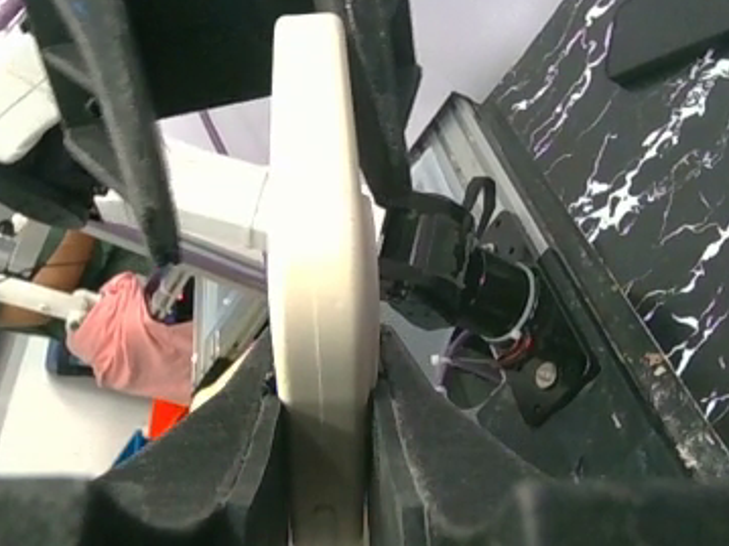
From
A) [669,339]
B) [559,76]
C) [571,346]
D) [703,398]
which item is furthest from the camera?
[559,76]

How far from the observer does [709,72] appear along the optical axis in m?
0.547

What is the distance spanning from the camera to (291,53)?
123mm

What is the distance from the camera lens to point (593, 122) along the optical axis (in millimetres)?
637

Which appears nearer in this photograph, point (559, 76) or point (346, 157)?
point (346, 157)

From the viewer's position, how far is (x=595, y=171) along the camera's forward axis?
61.6 cm

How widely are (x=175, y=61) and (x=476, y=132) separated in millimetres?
626

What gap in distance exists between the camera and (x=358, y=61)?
14.5 cm

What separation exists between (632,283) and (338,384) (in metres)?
0.476

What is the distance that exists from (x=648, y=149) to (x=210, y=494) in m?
0.556

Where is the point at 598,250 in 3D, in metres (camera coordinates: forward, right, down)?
(0.583, 0.169, -0.017)

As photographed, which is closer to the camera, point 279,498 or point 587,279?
point 279,498

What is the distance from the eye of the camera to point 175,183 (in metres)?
0.530

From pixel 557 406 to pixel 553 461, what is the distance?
0.123 feet

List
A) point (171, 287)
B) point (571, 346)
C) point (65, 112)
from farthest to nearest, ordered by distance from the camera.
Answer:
point (171, 287)
point (571, 346)
point (65, 112)

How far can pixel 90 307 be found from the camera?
1.520m

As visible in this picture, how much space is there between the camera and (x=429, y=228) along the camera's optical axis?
1.800 feet

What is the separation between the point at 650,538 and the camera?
0.033 meters

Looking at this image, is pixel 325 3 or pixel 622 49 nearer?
pixel 325 3

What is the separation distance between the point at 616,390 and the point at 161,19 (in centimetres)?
42.0

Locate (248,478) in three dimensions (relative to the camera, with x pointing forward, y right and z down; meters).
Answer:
(0.078, -0.011, 0.020)

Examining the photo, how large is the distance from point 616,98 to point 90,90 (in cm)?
52.2

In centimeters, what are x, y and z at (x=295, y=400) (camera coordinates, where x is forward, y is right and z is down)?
(10.2, -0.9, 1.6)
